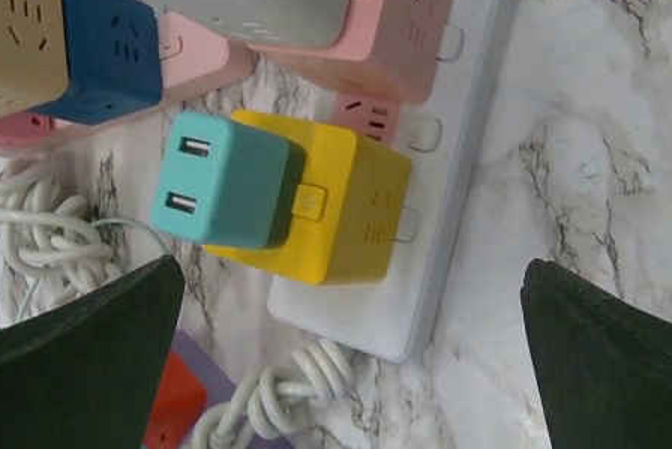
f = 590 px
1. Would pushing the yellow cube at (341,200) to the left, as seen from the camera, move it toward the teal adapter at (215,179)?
Yes
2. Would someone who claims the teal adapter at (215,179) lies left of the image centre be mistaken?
No
